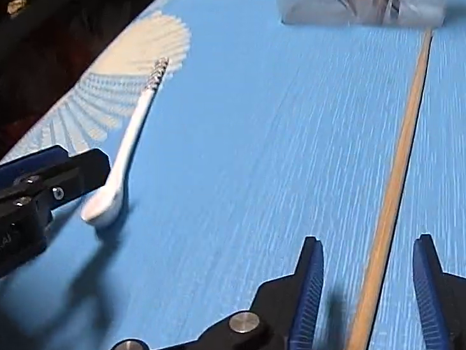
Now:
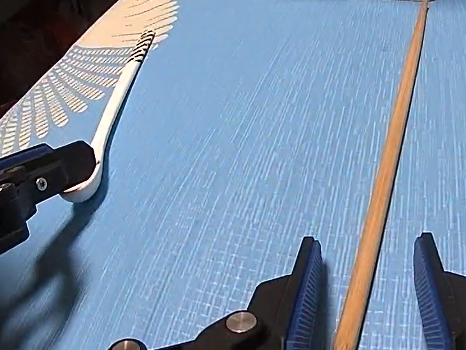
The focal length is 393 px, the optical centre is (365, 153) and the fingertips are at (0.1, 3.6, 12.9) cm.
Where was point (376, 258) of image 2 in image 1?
[380, 287]
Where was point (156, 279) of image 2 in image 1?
[181, 305]
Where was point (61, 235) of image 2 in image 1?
[90, 264]
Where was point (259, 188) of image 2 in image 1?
[273, 220]
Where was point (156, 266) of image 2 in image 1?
[181, 293]
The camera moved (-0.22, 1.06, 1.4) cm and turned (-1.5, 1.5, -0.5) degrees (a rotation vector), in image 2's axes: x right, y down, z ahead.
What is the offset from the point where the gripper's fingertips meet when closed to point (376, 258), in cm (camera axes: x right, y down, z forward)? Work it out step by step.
In image 1: (380, 287)
Lens distortion: too large to triangulate
Depth: about 12.9 cm
Right of the camera = (x - centre x) * depth / focal length = (376 - 365) * 12.9 / 393 = 0.4 cm
Down from the camera = (y - centre y) * depth / focal length = (258 - 153) * 12.9 / 393 = 3.4 cm
Offset = (right, down, depth) - fingertips = (0.4, 3.4, 12.9) - (0.1, 3.6, 12.9) = (0.3, -0.2, 0.0) cm
If I closed now, would that point be between the fingertips? yes
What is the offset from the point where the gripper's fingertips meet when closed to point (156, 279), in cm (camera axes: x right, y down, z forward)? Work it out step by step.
In image 1: (181, 305)
Lens distortion: too large to triangulate
Depth: about 12.3 cm
Right of the camera: about -7.6 cm
Down from the camera: about 4.6 cm
Offset = (right, down, depth) - fingertips = (-7.6, 4.6, 12.3) - (0.1, 3.6, 12.9) = (-7.7, 1.0, -0.6) cm
If I closed now, would that point be between the fingertips? no
